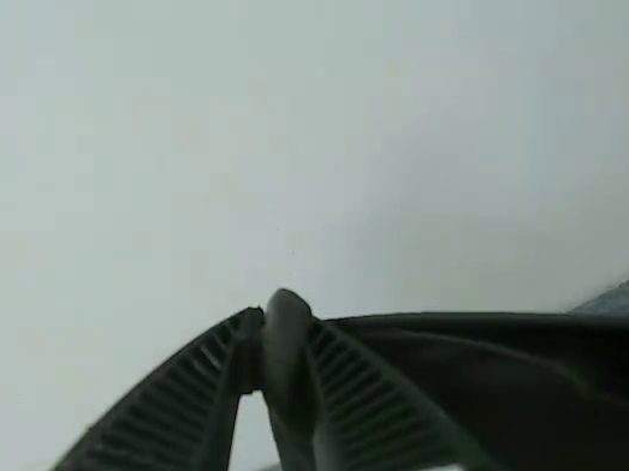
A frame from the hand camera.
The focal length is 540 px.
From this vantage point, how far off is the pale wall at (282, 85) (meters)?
0.335 meters

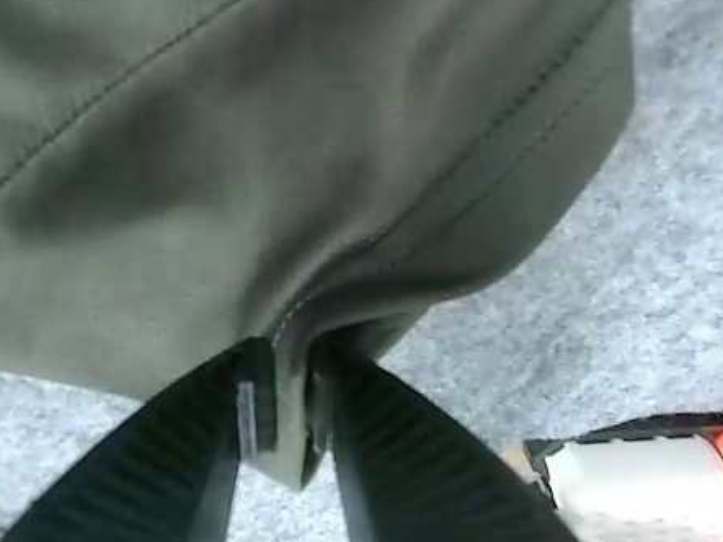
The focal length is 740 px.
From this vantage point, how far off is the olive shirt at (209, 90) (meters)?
0.113 meters

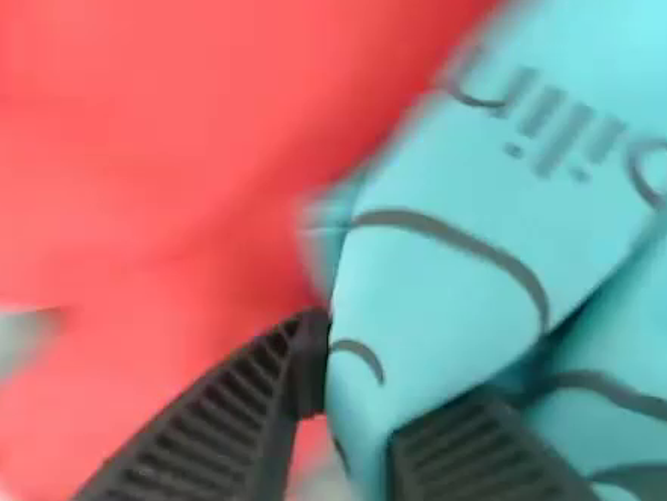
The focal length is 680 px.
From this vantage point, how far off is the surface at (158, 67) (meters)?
0.165 meters

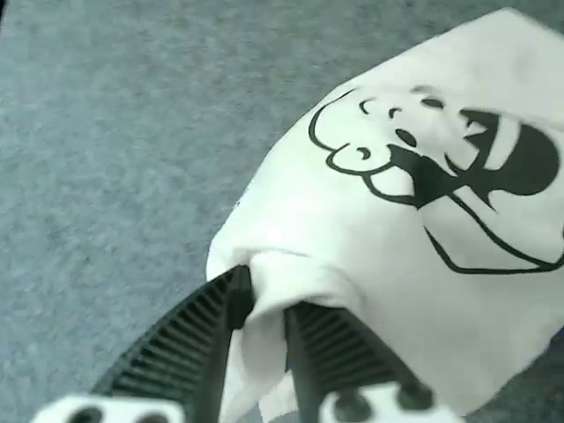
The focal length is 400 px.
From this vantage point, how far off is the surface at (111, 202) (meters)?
0.307 meters

